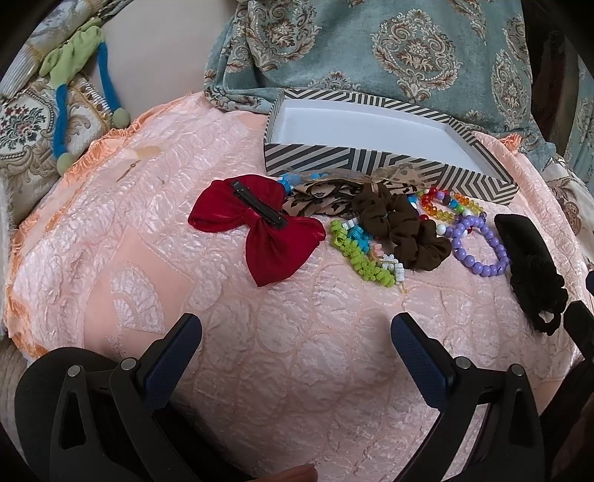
Question: Pick the nearer of the spot at pixel (470,141) and the spot at pixel (253,239).
Answer: spot at pixel (253,239)

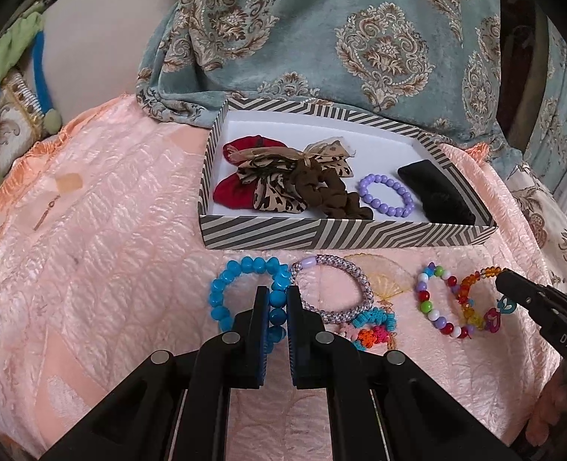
Question: Pick the nearer of the spot at pixel (445,287) and the spot at pixel (267,89).
Answer: spot at pixel (445,287)

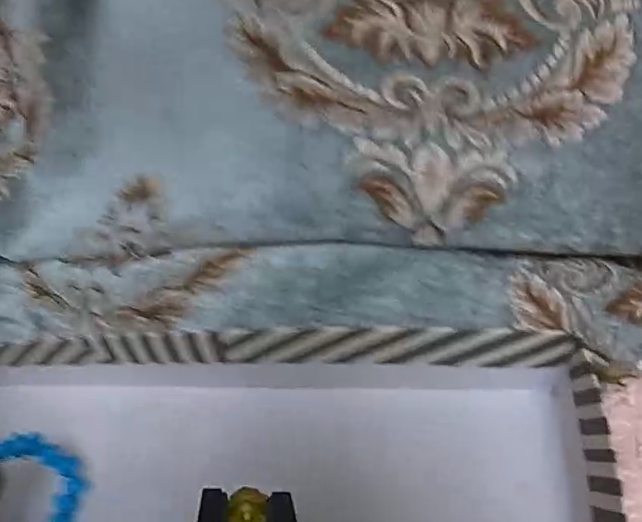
Question: Pick the nearer of the spot at pixel (87,304) and the spot at pixel (519,475).
Answer: spot at pixel (519,475)

